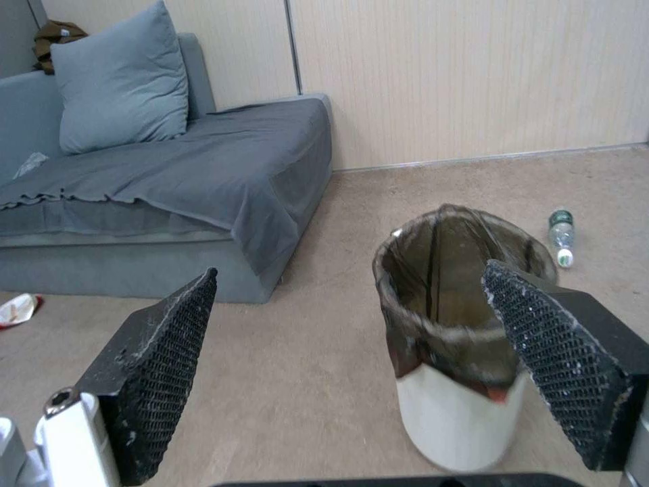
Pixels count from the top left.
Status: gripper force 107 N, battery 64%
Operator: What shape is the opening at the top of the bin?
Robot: The opening is round.
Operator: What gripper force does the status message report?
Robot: 107 N
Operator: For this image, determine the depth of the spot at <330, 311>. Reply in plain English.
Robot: From the viewpoint of this photo, the spot at <330, 311> is 0.804 metres away.
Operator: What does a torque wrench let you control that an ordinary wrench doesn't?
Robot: It lets you tighten a bolt to a specific torque.
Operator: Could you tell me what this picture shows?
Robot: A gripper's two black textured fingers frame a lined white bin on a beige floor, with a grey-blue sofa behind on the left and a plastic bottle lying on the right.
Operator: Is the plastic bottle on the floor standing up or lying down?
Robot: It is lying on its side.
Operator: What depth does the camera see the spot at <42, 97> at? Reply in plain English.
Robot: The photo places the spot at <42, 97> at a depth of 1.314 metres.
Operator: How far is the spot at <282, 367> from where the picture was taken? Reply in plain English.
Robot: From where the picture was taken, the spot at <282, 367> is about 0.689 metres away.
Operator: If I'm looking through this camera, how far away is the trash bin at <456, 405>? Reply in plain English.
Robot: Along the camera's viewing axis, the trash bin at <456, 405> is 0.412 metres out.
